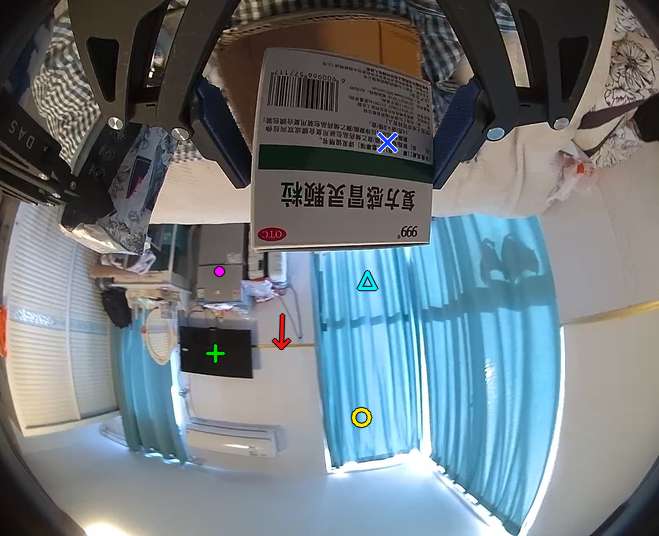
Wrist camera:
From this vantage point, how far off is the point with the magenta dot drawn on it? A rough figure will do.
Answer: That's 1.8 m.
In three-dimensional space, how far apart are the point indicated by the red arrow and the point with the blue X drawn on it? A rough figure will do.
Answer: About 2.2 m.
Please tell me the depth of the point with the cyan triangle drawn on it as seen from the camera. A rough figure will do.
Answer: That's 2.3 m.
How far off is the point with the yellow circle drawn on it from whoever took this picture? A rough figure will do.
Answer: Roughly 1.9 m.
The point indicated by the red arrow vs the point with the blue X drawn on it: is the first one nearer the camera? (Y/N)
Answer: N
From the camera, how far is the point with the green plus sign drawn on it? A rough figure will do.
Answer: Approximately 1.9 m.
